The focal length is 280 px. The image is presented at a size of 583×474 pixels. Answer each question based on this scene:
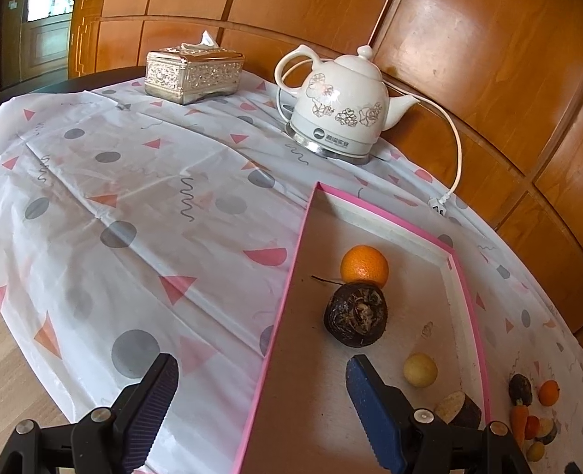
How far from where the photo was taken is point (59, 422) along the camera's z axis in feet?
0.341

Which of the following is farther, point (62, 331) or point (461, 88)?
point (461, 88)

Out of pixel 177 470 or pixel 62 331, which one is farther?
pixel 62 331

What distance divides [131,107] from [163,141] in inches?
6.01

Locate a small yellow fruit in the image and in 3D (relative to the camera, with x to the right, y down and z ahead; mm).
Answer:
[419,369], at (94, 89, 170)

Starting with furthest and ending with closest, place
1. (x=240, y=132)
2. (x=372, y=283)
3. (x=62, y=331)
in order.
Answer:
(x=240, y=132) > (x=372, y=283) > (x=62, y=331)

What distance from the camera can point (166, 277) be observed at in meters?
0.178

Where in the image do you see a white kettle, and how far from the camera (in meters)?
(340, 108), 0.378 meters

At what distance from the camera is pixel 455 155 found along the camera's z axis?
45.7cm

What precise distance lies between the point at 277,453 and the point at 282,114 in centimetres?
48.9

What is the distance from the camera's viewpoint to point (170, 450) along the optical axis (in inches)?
4.26

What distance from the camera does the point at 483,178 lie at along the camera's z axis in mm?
443

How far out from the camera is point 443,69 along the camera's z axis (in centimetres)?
39.6

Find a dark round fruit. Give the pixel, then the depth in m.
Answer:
(357, 313), 0.177 m

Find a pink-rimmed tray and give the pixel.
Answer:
(287,297)

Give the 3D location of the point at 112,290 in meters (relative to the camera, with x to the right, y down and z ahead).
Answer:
(-0.116, 0.032, 0.155)

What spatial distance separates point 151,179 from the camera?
0.254 m

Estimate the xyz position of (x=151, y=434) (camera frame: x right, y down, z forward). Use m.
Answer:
(-0.043, 0.061, 0.065)

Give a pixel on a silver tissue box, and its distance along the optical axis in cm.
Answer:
(194, 73), 41.5 cm

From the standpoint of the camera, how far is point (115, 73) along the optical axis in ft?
1.732

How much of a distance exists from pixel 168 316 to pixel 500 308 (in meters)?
0.428

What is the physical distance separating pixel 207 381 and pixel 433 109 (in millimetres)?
546
